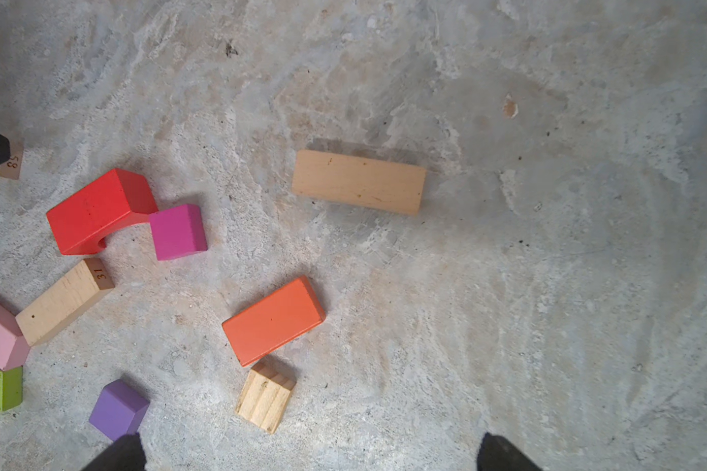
(1) If the arm must approach the small tan cube at column 266, row 392 from the side without crossing over the tan block at column 84, row 284 in the image, should it come from the left or right?
Solution: Right.
(2) Scanning the image from right to left, is the orange block at column 287, row 314 passed before the tan block at column 84, row 284?
Solution: Yes.
(3) Scanning this image left to right, as in English, would you reach the magenta cube at column 175, row 225 after or before the centre?
Solution: Before.
(4) If the items were listed from top to bottom as they appear in the image, would the small tan cube at column 266, row 392 come before the tan block at column 84, row 284?
Solution: No.
(5) If the magenta cube at column 175, row 225 tows the orange block at column 287, row 314 behind it, which way is the pair heading in the image, right or left?
Solution: Left.
